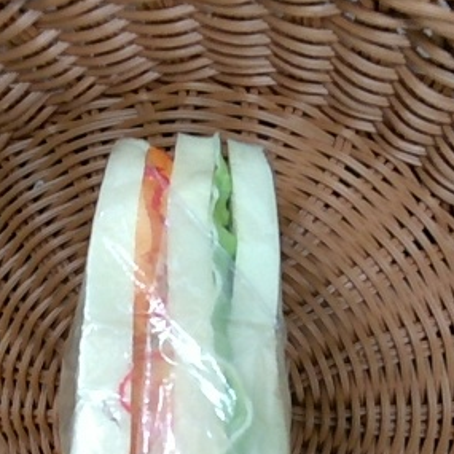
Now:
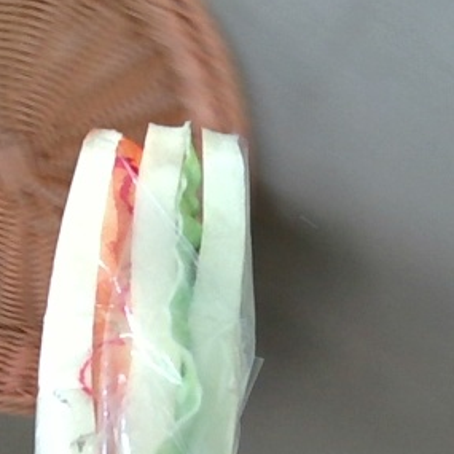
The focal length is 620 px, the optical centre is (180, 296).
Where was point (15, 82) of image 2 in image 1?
hidden
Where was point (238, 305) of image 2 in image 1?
moved
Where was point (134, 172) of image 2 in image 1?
moved
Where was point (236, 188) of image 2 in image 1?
moved
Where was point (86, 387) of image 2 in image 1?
moved
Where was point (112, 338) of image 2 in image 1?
moved
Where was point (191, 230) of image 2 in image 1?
moved
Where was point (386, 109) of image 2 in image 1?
out of view
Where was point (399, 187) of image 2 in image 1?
out of view
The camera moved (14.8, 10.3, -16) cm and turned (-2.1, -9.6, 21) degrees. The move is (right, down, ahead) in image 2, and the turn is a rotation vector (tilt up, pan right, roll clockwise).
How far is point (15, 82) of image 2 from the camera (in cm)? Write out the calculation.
In image 1: hidden, so can't triangulate
Depth ~ 36.7 cm
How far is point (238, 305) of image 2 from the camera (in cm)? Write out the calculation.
In image 1: it moved, so can't triangulate
Depth ~ 17.0 cm
